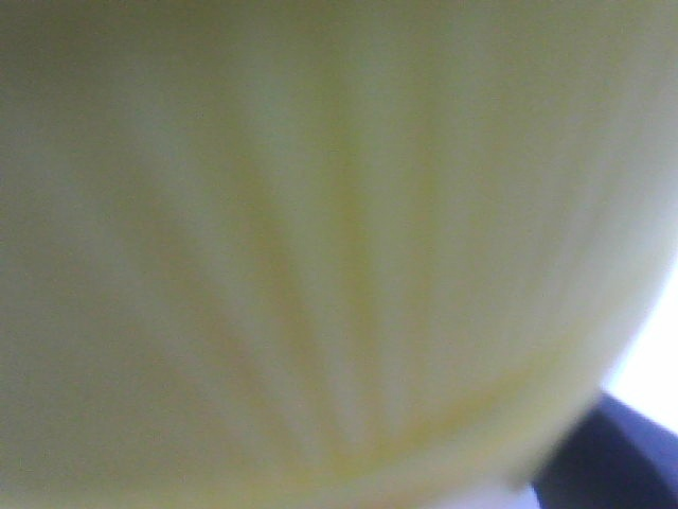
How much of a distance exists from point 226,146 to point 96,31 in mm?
30

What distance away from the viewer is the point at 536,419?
0.099 metres

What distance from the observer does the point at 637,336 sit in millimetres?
172

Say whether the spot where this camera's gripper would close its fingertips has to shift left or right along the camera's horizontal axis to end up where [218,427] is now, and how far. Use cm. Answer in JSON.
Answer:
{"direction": "left", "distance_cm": 3.0}

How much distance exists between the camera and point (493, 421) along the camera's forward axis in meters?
0.118

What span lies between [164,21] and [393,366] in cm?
9.1

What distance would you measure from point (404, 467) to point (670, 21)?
115 mm

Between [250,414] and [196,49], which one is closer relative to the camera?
[196,49]

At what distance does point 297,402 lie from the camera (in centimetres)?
12.9

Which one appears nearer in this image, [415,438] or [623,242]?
[415,438]

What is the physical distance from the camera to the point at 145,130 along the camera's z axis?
9.9cm

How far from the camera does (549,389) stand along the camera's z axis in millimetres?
93

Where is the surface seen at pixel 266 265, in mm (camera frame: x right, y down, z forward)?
(-16, 5, 118)

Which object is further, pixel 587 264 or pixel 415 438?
pixel 587 264

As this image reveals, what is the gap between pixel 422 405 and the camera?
129 millimetres

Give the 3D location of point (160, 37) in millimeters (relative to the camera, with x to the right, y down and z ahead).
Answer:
(-30, -35, 89)

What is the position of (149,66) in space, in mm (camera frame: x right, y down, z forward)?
(-32, -30, 91)

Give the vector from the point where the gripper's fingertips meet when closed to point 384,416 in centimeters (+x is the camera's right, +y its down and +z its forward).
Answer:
(0.9, 1.1, 1.3)

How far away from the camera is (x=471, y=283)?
13.0cm

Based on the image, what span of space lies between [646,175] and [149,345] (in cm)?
13.2

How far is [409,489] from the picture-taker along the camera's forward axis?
0.116m

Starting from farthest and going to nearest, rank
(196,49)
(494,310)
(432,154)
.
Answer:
(494,310), (432,154), (196,49)

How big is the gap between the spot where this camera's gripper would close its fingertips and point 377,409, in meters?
0.019

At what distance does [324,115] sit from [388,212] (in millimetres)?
26

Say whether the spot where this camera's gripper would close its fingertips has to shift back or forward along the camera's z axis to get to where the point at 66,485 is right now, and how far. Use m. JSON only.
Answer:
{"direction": "back", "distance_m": 0.048}

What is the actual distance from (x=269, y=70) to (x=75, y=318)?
0.210 ft

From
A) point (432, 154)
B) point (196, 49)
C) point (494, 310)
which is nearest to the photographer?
point (196, 49)
